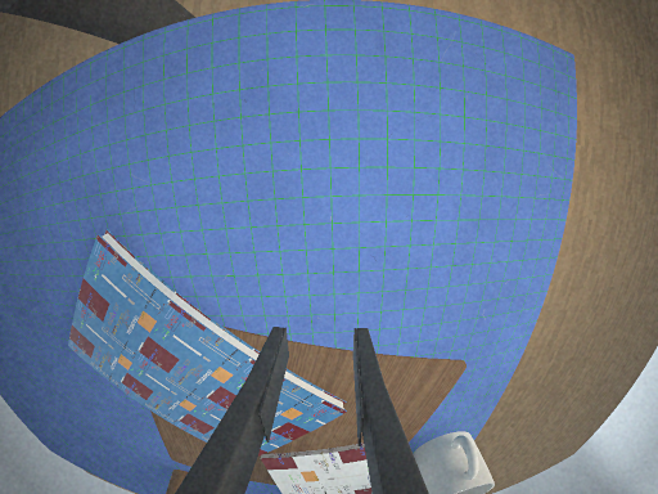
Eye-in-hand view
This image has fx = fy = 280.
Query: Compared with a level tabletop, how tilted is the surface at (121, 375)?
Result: 0 deg
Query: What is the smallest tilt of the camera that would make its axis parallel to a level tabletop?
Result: 68 deg
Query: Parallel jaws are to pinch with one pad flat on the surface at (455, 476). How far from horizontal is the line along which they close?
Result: 3 deg
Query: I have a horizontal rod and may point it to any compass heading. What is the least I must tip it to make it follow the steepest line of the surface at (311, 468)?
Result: 18 deg
